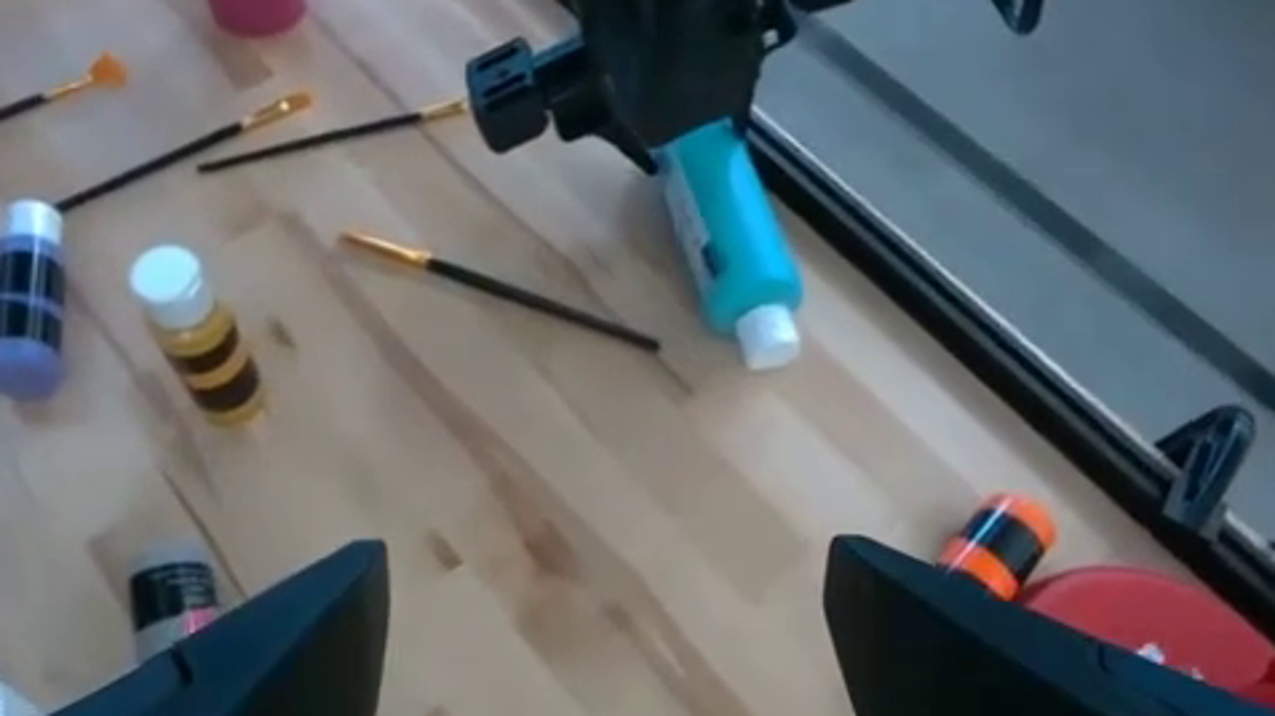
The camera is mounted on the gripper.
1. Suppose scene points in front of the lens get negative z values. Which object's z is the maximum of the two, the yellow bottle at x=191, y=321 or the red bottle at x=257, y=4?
The yellow bottle.
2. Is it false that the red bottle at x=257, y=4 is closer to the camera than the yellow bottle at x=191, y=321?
Yes.
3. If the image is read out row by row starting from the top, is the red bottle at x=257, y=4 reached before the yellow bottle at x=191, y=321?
Yes.
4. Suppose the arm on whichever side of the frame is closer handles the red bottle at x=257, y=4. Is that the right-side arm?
No.
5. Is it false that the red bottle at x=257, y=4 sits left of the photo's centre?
No.
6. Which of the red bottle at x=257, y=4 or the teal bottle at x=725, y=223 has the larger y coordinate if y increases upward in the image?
The red bottle.
